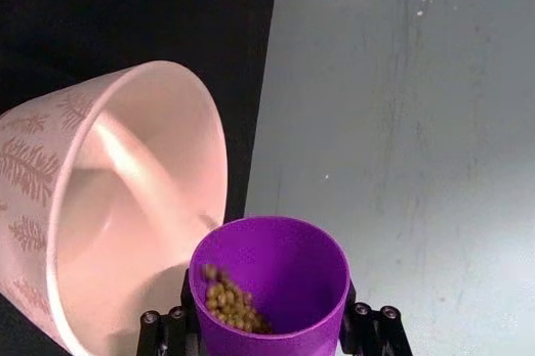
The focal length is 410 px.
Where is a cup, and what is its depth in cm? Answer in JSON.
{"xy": [89, 193], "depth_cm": 23.3}
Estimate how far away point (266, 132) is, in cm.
80.4
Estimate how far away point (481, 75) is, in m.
0.685
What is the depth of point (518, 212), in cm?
63.0
